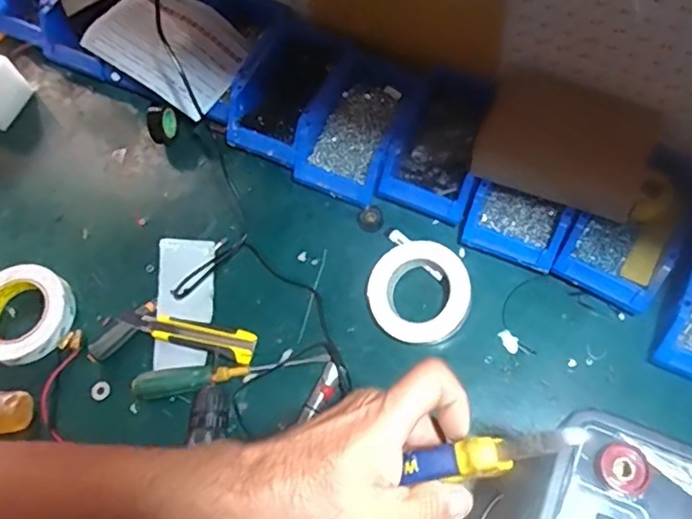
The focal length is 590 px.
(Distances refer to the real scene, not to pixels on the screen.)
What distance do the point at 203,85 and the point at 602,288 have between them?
1.966ft

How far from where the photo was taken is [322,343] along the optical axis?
726 mm

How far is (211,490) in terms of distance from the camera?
31.6 centimetres

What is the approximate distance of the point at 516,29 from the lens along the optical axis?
2.165ft

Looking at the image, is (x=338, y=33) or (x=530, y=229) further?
(x=338, y=33)

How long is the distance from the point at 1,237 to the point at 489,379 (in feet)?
2.19

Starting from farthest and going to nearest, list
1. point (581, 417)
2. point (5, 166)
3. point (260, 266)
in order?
point (5, 166), point (260, 266), point (581, 417)

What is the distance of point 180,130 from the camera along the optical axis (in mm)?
871

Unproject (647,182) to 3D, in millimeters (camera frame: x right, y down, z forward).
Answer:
(341, -87, 642)

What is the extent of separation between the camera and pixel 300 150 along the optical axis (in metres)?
0.78

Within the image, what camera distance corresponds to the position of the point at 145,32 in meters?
0.83

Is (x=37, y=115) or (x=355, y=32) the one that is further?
(x=37, y=115)

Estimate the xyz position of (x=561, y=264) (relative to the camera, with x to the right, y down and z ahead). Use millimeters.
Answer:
(257, 6, 686)

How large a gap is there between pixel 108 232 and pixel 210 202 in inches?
5.60

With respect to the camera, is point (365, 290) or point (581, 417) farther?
point (365, 290)

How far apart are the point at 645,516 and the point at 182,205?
0.67 meters

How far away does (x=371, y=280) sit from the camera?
714 millimetres

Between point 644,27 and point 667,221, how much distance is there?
0.733 ft

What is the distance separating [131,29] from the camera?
84.2 centimetres

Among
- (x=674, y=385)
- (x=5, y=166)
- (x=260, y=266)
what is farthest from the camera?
(x=5, y=166)

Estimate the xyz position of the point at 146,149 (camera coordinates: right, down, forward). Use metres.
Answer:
(-0.286, -0.158, 0.873)

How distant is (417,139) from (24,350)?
21.72 inches

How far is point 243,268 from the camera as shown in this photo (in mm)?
777
